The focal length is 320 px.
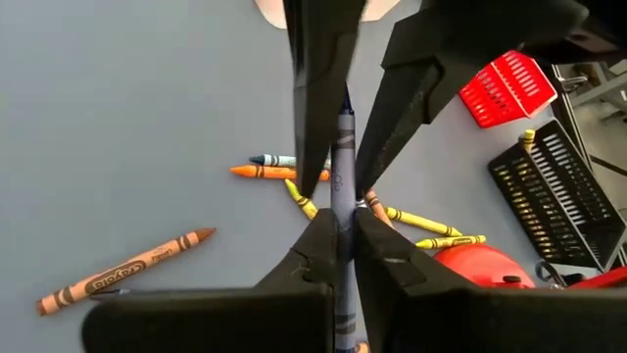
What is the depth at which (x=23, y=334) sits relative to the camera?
149mm

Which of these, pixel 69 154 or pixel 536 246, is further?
pixel 536 246

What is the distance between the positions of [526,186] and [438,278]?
347 millimetres

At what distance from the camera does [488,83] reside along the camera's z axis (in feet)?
1.209

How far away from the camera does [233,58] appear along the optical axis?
266 millimetres

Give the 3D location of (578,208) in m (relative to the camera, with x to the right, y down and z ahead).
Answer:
(0.328, 0.041, 0.393)

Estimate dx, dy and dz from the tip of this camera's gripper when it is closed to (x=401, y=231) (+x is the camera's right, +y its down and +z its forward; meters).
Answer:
(0.066, 0.031, 0.170)

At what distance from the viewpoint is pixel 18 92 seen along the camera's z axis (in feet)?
0.607

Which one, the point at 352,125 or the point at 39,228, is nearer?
the point at 352,125

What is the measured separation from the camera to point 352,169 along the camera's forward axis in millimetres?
106

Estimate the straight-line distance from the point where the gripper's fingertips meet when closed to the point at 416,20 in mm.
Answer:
78

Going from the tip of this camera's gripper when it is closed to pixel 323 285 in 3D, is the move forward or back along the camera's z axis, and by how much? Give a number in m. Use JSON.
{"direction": "back", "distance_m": 0.049}

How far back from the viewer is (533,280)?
13.38 inches

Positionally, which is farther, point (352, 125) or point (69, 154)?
point (69, 154)

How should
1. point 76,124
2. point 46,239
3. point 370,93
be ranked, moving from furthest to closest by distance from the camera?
1. point 370,93
2. point 76,124
3. point 46,239

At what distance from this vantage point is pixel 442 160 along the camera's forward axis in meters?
0.343

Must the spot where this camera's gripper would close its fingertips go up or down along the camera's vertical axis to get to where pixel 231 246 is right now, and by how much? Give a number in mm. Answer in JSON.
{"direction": "down", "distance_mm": 28}

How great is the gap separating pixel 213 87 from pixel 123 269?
5.60 inches

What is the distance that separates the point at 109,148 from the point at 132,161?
0.050 ft

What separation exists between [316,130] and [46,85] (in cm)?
19.5

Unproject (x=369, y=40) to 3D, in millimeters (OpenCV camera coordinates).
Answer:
(64, -153, 364)

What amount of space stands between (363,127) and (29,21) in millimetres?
257

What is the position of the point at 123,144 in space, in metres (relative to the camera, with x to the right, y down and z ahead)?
(-0.120, -0.019, 0.201)

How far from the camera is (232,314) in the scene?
3.5cm

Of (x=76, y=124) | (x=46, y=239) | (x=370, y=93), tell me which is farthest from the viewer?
(x=370, y=93)

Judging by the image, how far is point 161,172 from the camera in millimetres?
205

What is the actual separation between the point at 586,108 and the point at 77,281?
12.395ft
